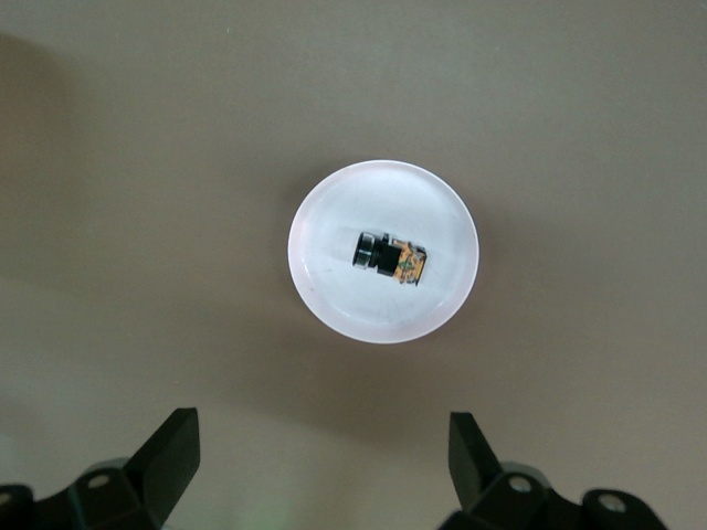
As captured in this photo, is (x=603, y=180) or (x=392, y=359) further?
(x=392, y=359)

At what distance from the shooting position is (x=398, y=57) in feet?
1.236

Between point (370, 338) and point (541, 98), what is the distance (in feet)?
0.910

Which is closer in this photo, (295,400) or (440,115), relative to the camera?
(440,115)

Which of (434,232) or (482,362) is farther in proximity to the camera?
(482,362)

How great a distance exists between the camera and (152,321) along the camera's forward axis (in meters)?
0.489

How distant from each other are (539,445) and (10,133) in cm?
66.1

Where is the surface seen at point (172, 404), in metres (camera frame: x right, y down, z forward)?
(-0.225, 0.169, 0.522)

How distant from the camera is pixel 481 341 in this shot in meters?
0.450

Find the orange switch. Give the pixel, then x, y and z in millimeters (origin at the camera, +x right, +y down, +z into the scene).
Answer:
[389, 254], at (31, -11, 400)

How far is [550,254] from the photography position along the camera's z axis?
41.4 centimetres

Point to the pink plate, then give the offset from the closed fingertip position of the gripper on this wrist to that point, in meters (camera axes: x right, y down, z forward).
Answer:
(330, 288), offset (-0.016, -0.037, 0.283)

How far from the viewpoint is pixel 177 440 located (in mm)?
131

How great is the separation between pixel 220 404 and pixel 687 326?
51.2cm

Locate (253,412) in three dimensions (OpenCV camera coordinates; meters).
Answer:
(-0.123, 0.175, 0.511)

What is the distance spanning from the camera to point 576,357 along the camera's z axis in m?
0.442

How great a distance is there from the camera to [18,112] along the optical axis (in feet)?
1.415

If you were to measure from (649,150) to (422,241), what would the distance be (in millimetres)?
215

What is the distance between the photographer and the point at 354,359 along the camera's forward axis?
18.65 inches
